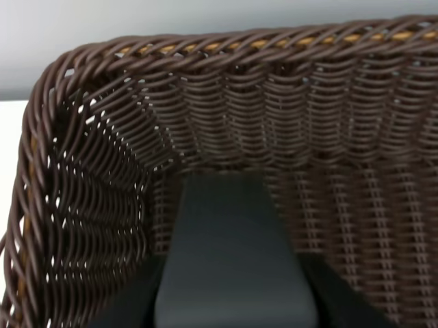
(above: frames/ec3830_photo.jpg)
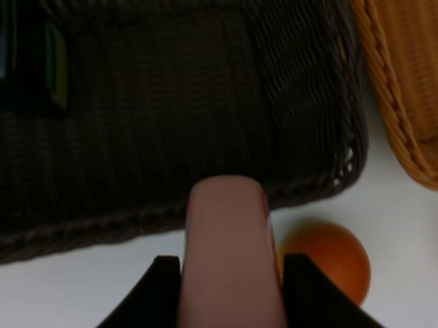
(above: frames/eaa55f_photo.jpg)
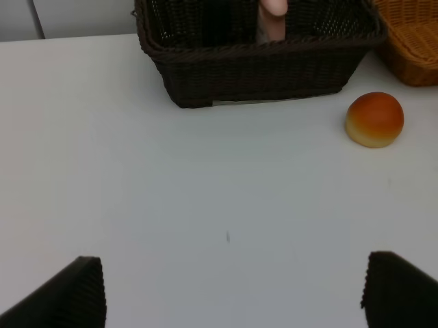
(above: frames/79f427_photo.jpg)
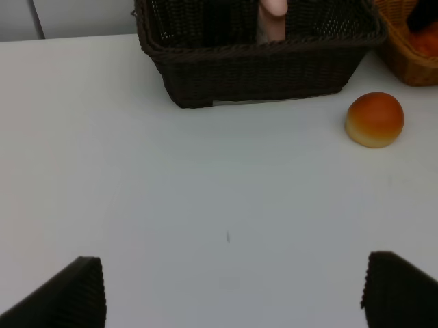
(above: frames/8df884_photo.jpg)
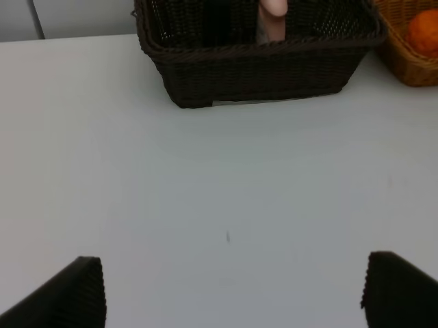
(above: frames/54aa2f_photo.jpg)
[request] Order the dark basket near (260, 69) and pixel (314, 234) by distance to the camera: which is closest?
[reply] pixel (314, 234)
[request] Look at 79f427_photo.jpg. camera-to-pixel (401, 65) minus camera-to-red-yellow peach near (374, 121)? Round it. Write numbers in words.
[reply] eight centimetres
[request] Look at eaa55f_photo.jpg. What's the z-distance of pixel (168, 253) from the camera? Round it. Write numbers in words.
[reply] thirty-two centimetres
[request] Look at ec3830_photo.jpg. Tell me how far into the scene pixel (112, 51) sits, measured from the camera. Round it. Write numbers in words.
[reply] nineteen centimetres
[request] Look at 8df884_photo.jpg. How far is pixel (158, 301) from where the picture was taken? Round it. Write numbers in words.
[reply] thirty-eight centimetres
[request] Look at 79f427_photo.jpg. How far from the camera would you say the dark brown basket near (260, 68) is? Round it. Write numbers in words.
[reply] fifty centimetres
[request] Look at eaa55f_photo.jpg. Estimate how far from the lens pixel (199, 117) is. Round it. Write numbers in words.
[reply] thirty-two centimetres
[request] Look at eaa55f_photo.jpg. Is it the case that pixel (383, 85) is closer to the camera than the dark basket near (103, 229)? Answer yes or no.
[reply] no
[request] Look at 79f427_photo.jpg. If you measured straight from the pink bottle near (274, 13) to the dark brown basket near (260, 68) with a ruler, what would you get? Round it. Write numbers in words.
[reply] eight centimetres
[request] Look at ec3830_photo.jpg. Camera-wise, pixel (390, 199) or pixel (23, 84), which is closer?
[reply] pixel (390, 199)
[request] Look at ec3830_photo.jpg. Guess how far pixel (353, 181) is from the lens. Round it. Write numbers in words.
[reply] twenty-six centimetres
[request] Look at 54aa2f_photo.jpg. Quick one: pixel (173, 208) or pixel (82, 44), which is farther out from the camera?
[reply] pixel (82, 44)
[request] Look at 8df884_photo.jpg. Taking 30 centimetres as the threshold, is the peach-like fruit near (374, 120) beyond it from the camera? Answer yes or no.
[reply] yes
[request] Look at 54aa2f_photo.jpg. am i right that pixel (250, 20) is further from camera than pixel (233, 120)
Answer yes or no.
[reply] yes
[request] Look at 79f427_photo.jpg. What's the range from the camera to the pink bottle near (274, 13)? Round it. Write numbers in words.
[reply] fifty-two centimetres
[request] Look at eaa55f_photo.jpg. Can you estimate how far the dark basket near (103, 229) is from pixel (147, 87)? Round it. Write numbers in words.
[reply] fourteen centimetres
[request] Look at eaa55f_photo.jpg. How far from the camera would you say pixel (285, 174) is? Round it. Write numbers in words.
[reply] twenty-eight centimetres
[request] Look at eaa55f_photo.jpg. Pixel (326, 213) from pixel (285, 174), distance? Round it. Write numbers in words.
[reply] seven centimetres
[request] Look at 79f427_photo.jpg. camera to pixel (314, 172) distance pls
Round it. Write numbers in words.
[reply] forty-eight centimetres
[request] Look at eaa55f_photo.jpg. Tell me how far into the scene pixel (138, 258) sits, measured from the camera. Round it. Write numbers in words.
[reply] thirty-two centimetres
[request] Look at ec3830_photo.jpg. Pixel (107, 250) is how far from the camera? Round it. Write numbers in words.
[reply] twenty-three centimetres
